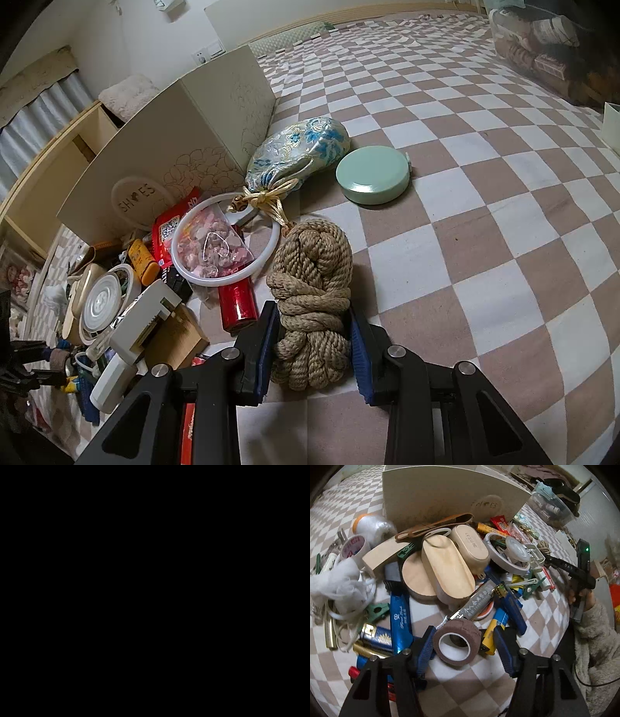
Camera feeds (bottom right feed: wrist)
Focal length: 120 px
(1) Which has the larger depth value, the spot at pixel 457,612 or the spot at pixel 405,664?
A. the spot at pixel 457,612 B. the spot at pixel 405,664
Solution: A
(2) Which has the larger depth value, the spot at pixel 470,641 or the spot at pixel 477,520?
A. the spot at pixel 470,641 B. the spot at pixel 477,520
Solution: B
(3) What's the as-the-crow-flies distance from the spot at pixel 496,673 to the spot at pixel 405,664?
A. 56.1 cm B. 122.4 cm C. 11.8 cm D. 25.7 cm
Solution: C
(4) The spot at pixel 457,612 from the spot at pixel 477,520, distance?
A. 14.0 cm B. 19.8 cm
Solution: B
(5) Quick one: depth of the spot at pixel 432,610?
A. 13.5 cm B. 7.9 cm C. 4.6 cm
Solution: A
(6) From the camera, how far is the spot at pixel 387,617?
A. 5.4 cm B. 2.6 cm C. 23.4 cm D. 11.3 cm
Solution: D
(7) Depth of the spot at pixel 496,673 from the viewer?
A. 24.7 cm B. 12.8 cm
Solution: B
